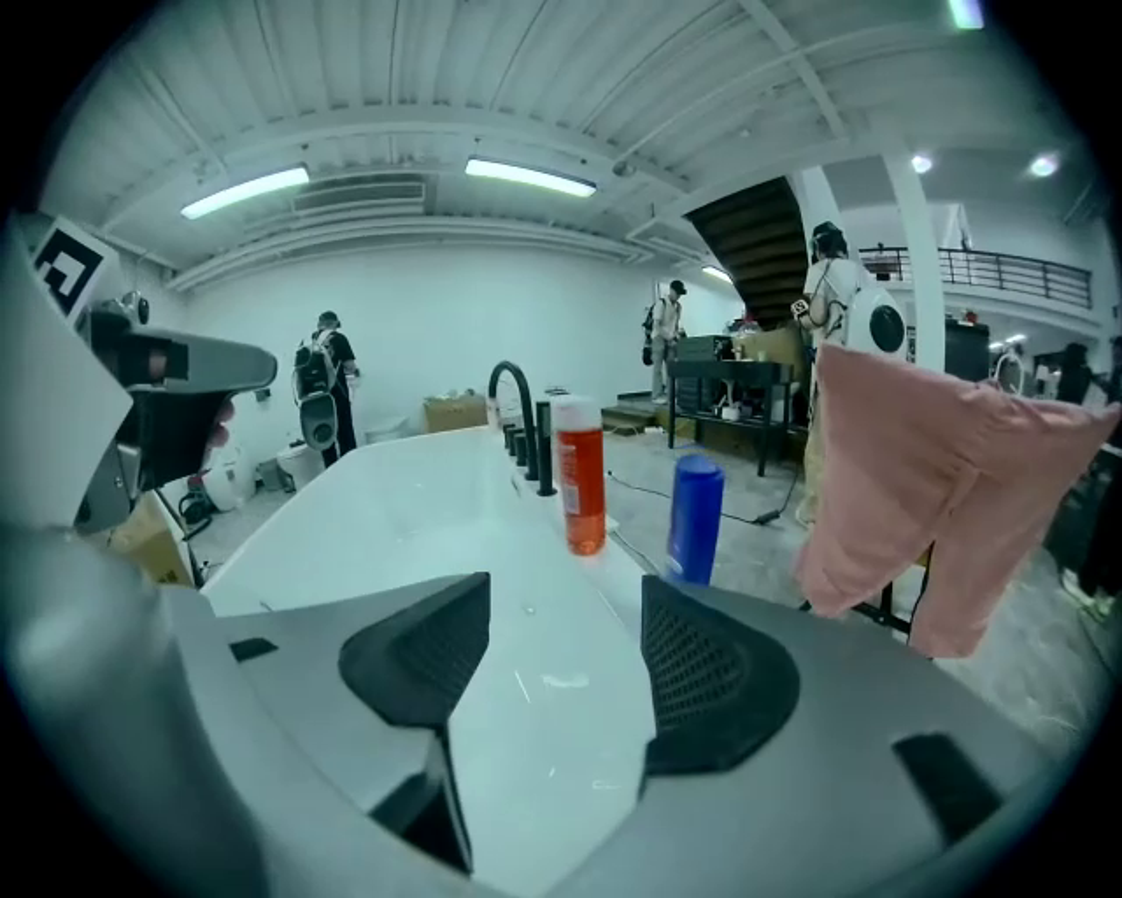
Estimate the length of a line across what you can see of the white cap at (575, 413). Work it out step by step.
Real size ≈ 5.9 cm
Edges: (551, 413), (600, 413)
Apparent size = 600 - 551 = 49 px
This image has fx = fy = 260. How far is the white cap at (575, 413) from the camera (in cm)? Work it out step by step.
Depth = focal length * real size / apparent size = 260 * 5.9 / 49 = 31.3 cm
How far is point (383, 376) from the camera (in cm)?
268.5
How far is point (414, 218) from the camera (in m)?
2.047
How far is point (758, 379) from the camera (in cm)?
175.3
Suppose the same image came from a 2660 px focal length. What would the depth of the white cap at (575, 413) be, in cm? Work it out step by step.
Depth = focal length * real size / apparent size = 2660 * 5.9 / 49 = 320.3 cm
